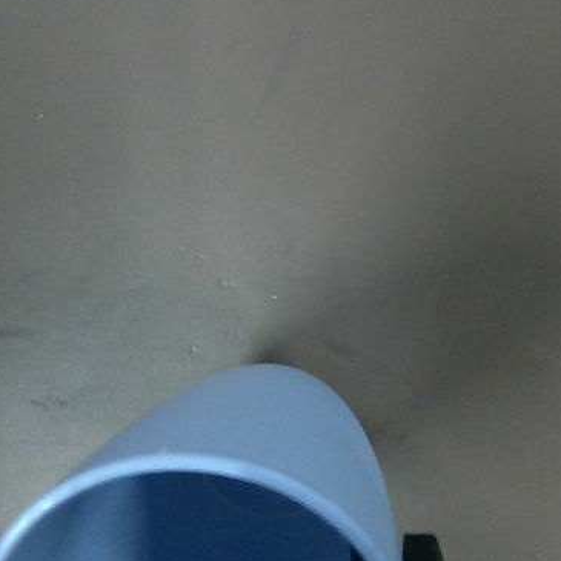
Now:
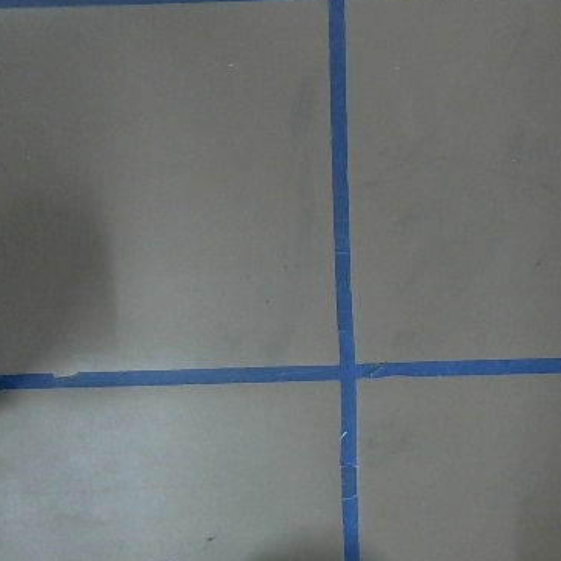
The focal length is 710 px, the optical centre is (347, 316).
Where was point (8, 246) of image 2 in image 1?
out of view
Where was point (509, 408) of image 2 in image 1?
out of view
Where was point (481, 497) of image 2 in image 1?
out of view
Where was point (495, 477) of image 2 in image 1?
out of view
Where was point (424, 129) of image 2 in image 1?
[102, 235]
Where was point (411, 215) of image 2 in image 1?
[86, 392]
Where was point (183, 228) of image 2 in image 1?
out of view
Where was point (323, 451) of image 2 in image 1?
out of view
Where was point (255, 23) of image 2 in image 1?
out of view
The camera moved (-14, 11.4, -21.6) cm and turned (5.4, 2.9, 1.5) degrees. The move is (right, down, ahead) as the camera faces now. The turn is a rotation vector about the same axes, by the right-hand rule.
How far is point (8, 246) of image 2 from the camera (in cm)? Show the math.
In image 1: out of view, so can't triangulate
Depth ≈ 45.1 cm
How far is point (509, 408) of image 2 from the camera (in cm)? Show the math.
In image 1: out of view, so can't triangulate
Depth ≈ 46.2 cm
